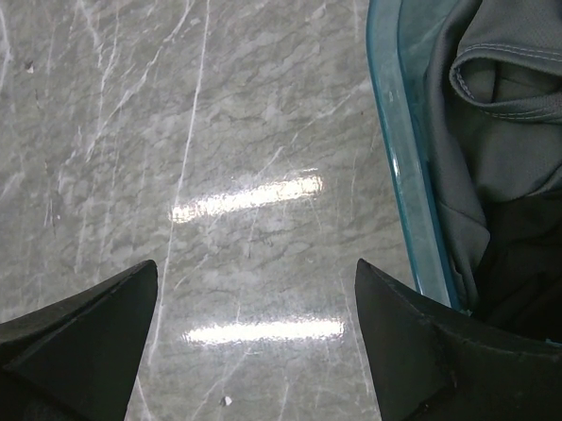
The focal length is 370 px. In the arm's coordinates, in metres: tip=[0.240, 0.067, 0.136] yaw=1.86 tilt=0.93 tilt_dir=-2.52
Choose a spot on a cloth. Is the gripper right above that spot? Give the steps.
Cloth: at (493, 80)
Going straight down, the gripper lands at: (333, 248)
Error right in the image ≈ 0.093 m
Error up in the image ≈ 0.087 m
Image right, in the arm's axes = (cos(yaw), sin(yaw)) = (cos(1.86), sin(1.86)) = (-0.285, 0.958)
Image up, in the arm's axes = (-sin(yaw), cos(yaw)) = (-0.958, -0.285)
Move = error right × image right + error up × image up = 0.093 × (-0.285, 0.958) + 0.087 × (-0.958, -0.285) = (-0.110, 0.064) m
Target = tip + move = (0.240, 0.067) + (-0.110, 0.064) = (0.130, 0.131) m
Length of the move = √((-0.110)² + 0.064²) = 0.127 m
Lined up (within 0.02 m)? 0.127 ≥ 0.02, so no
